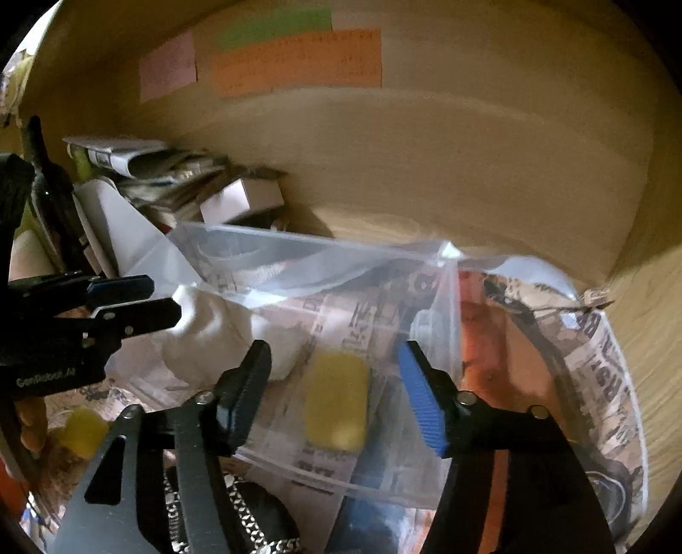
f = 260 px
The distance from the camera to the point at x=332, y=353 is 20.0 centimeters.
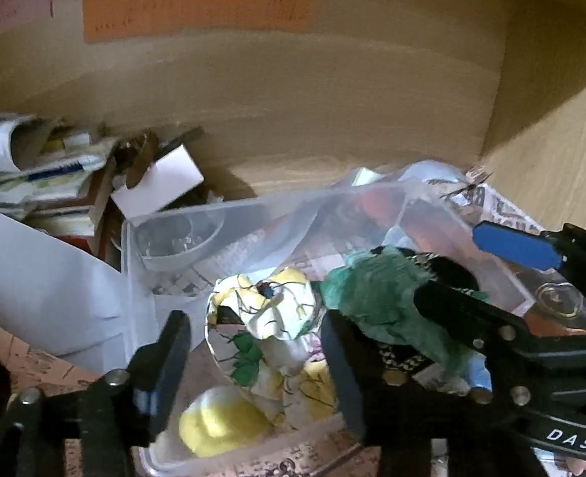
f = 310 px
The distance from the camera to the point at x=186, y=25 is 20.9 centimeters.
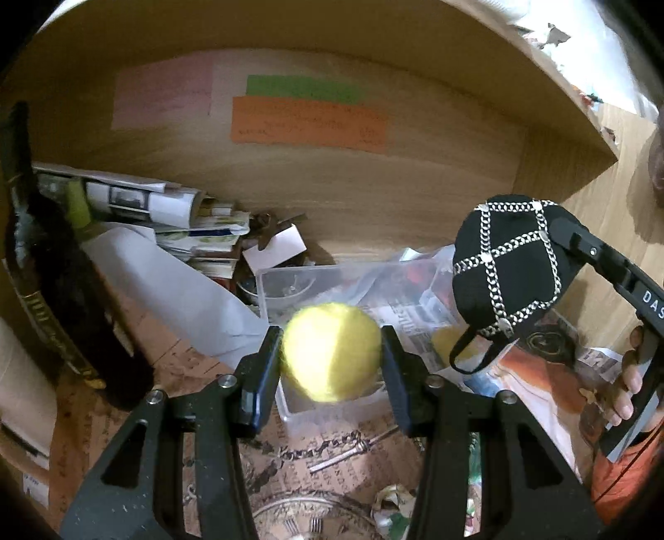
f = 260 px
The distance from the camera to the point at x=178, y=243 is 20.7 centimeters.
